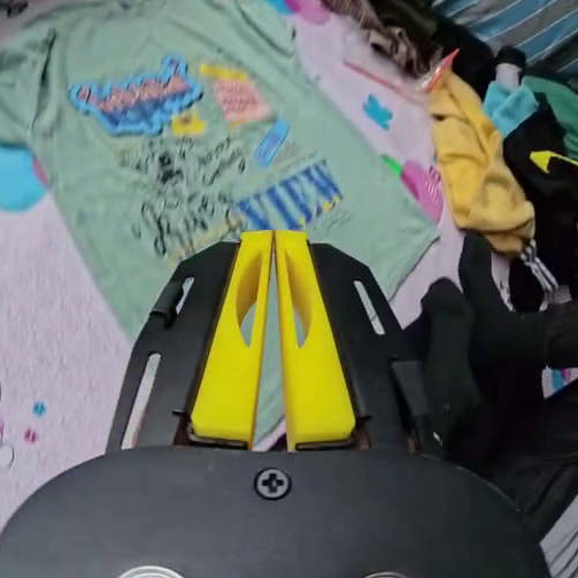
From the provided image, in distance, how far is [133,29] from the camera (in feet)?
1.353

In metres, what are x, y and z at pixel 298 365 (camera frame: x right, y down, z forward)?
(0.002, 0.019, 0.080)

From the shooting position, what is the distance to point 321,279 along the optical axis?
0.335 feet

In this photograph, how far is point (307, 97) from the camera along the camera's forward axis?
1.851 ft

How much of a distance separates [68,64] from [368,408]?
1.932 feet

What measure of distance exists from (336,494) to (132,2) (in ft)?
2.478

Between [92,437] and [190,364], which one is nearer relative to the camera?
[190,364]

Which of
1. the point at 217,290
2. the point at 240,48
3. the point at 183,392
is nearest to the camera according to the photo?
the point at 183,392

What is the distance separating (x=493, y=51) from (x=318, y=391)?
4.743ft

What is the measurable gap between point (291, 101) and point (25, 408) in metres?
0.631

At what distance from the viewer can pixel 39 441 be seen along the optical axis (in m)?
0.275

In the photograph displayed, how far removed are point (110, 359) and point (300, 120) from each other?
0.497 meters

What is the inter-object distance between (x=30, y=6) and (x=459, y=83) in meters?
1.131

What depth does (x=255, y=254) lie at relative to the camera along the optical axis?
0.368 ft

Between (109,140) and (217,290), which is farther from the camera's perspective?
(109,140)

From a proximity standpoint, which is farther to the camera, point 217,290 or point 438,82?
point 438,82

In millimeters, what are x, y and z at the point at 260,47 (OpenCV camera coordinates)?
(-51, -485, 537)

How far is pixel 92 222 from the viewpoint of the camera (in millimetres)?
346

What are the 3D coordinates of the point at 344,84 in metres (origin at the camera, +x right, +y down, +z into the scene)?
(0.134, -0.453, 0.632)

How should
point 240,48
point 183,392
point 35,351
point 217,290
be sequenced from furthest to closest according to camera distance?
1. point 240,48
2. point 35,351
3. point 217,290
4. point 183,392

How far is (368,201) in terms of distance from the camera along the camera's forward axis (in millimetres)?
575

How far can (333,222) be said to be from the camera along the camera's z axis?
1.715 feet

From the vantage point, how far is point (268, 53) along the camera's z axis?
0.543m
